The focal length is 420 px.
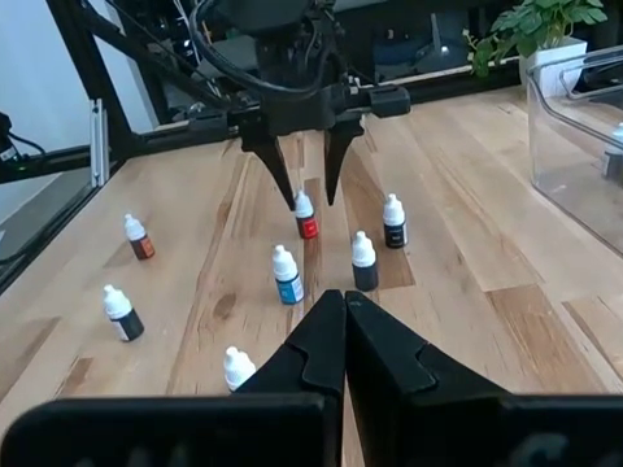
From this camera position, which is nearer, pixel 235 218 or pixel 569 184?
pixel 569 184

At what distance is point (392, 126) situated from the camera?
0.636 m

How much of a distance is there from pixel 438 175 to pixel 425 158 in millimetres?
50

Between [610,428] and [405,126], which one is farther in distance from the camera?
[405,126]

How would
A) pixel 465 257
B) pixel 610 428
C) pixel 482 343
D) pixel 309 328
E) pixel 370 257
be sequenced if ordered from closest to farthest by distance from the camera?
pixel 610 428, pixel 309 328, pixel 482 343, pixel 370 257, pixel 465 257

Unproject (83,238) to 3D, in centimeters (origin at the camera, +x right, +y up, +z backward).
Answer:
(-27.8, -0.6, -50.8)

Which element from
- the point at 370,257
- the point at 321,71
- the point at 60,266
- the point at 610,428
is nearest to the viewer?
the point at 610,428

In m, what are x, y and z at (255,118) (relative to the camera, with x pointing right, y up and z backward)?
(-0.046, 0.093, -0.344)

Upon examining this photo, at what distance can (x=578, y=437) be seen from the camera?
37mm

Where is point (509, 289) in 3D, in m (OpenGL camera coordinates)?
(0.141, -0.040, -0.306)

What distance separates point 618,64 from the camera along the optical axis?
0.410 m

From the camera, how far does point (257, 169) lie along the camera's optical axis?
59.3 centimetres

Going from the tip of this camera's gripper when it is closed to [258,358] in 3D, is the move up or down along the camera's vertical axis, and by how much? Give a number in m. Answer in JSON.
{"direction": "down", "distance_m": 0.068}

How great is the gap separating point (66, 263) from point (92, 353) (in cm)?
17.4

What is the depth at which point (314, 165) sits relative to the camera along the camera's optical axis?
563 mm

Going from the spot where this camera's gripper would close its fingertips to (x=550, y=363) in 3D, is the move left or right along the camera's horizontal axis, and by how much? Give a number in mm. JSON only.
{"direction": "right", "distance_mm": 132}

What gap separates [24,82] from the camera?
2453mm

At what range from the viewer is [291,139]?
0.676m

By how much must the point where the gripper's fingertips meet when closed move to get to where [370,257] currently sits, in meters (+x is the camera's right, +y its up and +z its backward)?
(0.037, 0.001, -0.210)

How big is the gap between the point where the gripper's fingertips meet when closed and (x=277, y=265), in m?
0.214

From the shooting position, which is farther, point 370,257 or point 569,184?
point 569,184

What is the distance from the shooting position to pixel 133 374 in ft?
0.983

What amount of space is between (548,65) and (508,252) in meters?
0.179

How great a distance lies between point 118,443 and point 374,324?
0.183 feet

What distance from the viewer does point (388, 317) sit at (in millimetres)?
88

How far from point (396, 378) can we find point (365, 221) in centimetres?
36.3

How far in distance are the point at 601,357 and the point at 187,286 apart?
1.022 feet
